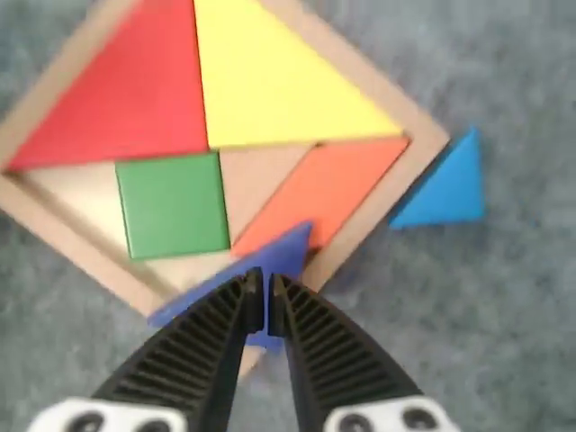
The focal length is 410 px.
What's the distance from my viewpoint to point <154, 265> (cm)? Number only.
15.0
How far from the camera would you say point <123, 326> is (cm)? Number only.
15.5
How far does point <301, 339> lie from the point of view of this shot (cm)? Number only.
9.7
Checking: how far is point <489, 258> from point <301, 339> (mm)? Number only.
98
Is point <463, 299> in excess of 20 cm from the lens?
no
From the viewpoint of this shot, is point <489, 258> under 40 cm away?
yes
